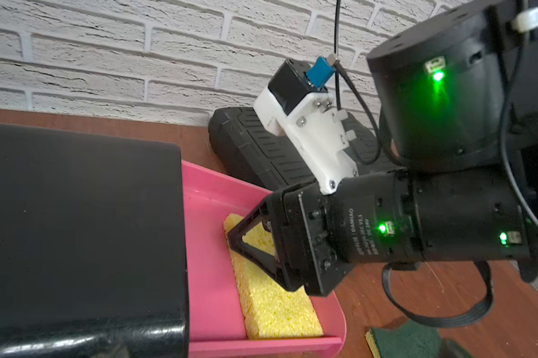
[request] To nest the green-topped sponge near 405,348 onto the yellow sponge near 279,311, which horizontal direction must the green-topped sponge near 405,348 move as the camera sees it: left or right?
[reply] left
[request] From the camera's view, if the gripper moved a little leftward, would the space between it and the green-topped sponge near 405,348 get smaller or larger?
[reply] larger
